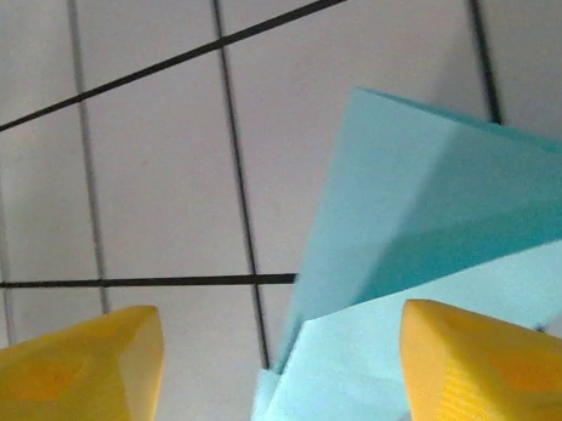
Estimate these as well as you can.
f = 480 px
[request] If the camera had to face away from the paper at <477, 216>, which way would it rotate, right or left?
[reply] Left
[request] Rotating the image by a full turn, which half holds the paper at <477, 216>, left or right?
[reply] Right
